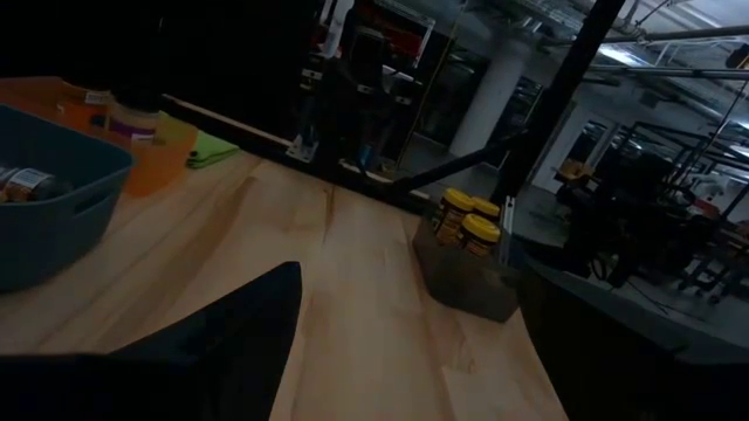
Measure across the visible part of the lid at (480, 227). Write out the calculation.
Physical size: about 4.8 cm
Endpoints: (464, 219), (498, 236)
Apparent size = sqrt((498 - 464)^2 + (236 - 219)^2) = 38 px
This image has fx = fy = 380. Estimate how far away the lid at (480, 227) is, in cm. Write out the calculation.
Depth = focal length * physical size / apparent size = 380 * 4.8 / 38 = 48.0 cm
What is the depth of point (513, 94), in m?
4.70
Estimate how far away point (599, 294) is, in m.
0.08
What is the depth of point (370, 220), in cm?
66.2
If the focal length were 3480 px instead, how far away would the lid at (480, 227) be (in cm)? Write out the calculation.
Depth = focal length * physical size / apparent size = 3480 * 4.8 / 38 = 439.6 cm
